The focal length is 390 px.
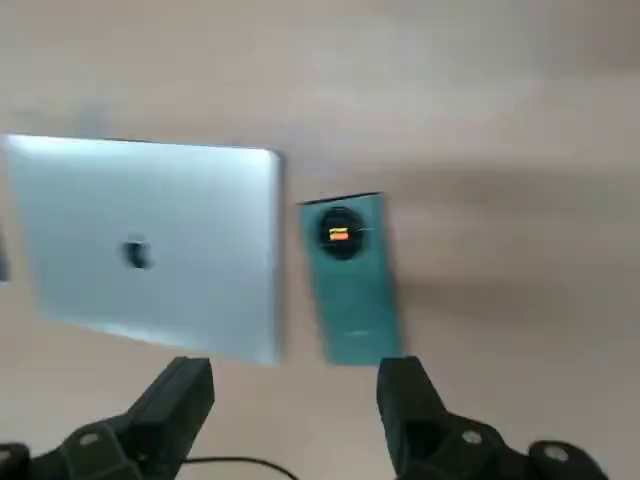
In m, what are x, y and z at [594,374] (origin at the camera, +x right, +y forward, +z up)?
(0.222, 0.313, -0.107)

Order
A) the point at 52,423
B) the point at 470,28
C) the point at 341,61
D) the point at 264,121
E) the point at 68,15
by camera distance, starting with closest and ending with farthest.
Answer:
the point at 470,28
the point at 341,61
the point at 264,121
the point at 68,15
the point at 52,423

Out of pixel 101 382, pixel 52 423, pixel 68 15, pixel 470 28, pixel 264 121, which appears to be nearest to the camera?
pixel 470 28

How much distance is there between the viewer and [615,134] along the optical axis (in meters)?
0.26

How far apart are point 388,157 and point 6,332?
1.761 ft

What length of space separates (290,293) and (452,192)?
0.560 feet

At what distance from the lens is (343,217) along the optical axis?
0.32 meters

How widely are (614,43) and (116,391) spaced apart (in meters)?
0.59

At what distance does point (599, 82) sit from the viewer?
257 millimetres

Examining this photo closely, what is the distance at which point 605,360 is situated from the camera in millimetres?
308

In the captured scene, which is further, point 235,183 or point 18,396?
point 18,396

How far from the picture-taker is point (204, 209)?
0.36 meters

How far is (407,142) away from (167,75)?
218mm

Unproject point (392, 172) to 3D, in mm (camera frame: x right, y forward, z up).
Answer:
(56, 311, 58)

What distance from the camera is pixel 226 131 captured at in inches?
13.36

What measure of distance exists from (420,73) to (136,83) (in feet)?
0.82

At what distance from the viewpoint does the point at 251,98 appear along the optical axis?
32.5 cm

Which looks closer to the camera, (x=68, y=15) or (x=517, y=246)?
(x=517, y=246)

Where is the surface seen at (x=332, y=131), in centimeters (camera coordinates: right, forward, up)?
(0.8, 31.4, 9.2)

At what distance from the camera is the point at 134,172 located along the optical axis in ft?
1.20

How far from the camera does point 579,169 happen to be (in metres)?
0.28

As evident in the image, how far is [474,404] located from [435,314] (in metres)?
0.10

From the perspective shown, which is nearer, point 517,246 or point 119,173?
point 517,246
